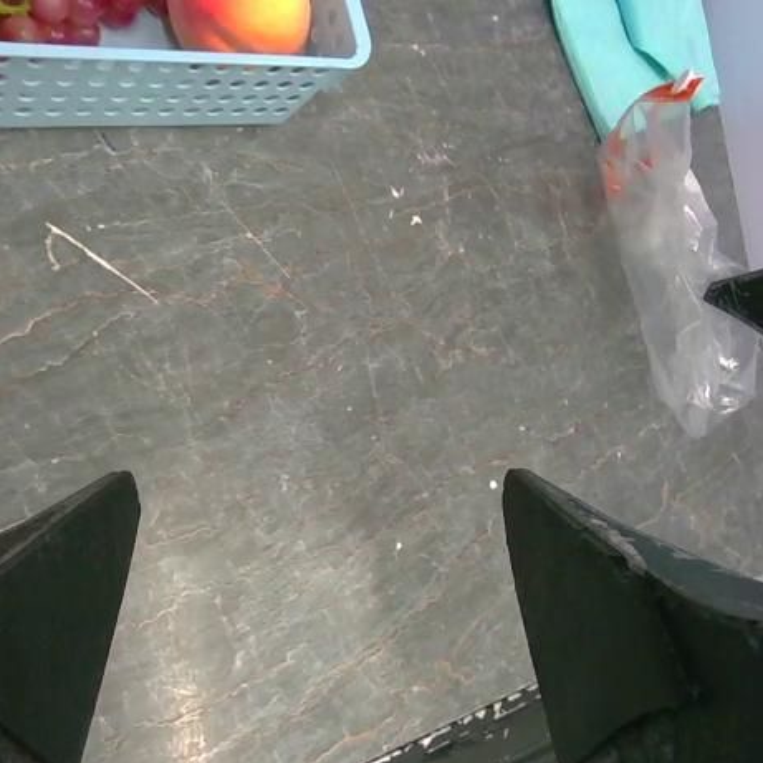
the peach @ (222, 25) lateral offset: Left 4.9 cm
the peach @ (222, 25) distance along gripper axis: 28.0 cm
